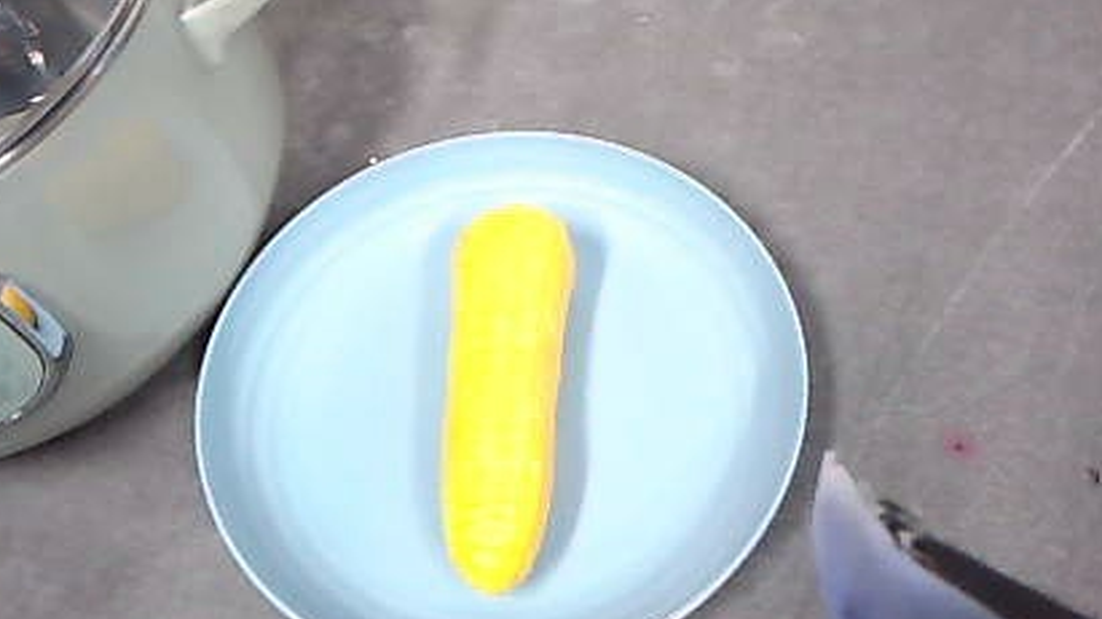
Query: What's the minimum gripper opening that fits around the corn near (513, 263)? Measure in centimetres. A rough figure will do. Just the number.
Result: 3
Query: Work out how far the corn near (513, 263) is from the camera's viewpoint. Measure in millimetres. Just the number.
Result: 399
